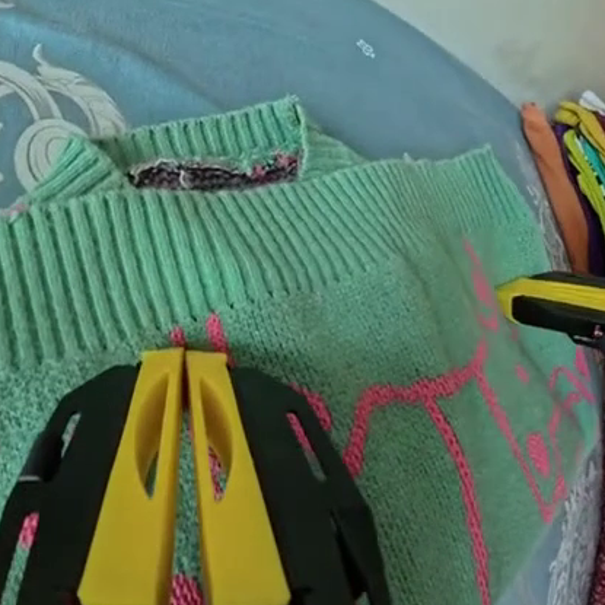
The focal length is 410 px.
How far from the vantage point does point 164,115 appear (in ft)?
1.02

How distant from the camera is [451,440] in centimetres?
30.4

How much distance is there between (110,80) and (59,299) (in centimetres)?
21.4

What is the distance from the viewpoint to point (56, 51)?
0.27m

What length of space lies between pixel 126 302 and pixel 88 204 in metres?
0.07

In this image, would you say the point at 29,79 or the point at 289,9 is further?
the point at 289,9

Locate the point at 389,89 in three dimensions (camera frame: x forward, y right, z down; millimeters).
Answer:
(542, 133, -293)

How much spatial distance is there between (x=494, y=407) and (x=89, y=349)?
13.57 inches

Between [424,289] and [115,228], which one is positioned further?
[424,289]

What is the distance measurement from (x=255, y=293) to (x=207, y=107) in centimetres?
19.4

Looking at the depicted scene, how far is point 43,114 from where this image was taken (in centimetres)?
25.2

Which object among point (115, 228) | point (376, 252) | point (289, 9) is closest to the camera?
point (115, 228)

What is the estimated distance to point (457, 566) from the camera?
0.845 feet

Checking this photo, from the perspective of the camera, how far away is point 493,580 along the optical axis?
276 mm

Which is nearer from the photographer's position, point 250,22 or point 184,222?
point 184,222

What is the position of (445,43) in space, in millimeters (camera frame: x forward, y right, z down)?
(760, 322, -531)

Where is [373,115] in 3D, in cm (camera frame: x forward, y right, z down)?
(49.2, 9.7, -22.9)

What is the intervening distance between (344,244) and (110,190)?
170 millimetres

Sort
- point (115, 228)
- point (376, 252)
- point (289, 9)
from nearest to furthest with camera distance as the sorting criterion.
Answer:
1. point (115, 228)
2. point (376, 252)
3. point (289, 9)

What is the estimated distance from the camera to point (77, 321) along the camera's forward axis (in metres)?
0.19

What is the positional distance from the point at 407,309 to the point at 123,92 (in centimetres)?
28.6

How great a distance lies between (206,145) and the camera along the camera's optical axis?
0.30 m

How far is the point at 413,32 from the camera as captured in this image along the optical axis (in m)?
0.69
